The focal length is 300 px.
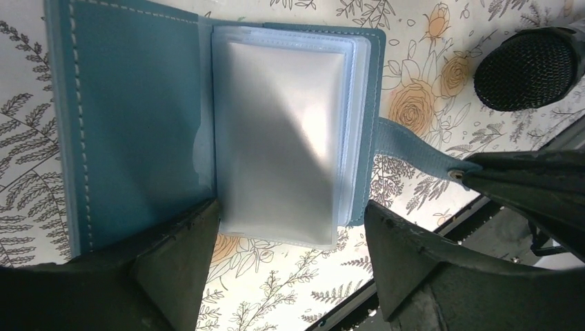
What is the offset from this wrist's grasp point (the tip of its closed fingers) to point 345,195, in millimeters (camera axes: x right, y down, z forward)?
(28, -5, 0)

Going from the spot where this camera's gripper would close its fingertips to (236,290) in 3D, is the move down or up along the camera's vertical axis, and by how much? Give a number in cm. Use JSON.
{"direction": "down", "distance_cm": 5.5}

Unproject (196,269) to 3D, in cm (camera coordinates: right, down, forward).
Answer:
(-3.8, 3.9, 11.3)

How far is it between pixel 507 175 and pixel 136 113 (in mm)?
139

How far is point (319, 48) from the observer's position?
0.125 metres

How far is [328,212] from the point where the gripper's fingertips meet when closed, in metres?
0.019

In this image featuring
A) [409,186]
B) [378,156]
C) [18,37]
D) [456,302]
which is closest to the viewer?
[456,302]

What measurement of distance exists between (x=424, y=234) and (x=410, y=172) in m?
0.119

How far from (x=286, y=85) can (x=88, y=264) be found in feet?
0.311

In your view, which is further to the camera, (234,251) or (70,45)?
(234,251)

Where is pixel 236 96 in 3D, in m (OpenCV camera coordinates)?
(-0.025, -0.031, 0.130)

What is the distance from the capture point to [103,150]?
8.7 cm

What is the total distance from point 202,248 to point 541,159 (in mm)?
136

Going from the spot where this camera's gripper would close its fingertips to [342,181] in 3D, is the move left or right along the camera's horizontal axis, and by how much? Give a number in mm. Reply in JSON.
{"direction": "right", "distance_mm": 26}

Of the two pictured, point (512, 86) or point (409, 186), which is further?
point (409, 186)

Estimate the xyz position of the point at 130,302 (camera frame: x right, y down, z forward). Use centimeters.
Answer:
(-3.8, 3.1, 6.9)

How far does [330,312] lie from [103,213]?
18.3 cm

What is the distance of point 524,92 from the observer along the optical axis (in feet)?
0.557

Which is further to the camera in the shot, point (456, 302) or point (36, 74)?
point (36, 74)

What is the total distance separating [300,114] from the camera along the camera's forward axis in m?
0.132

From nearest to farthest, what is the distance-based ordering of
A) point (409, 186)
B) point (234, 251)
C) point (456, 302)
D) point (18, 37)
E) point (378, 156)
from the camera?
point (456, 302), point (18, 37), point (234, 251), point (378, 156), point (409, 186)

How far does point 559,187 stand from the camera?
10.4cm

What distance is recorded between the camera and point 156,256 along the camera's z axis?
0.266ft

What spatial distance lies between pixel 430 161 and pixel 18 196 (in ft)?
0.587

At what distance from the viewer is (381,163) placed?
195mm

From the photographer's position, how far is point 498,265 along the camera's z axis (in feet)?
0.225

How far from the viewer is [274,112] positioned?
5.17 inches
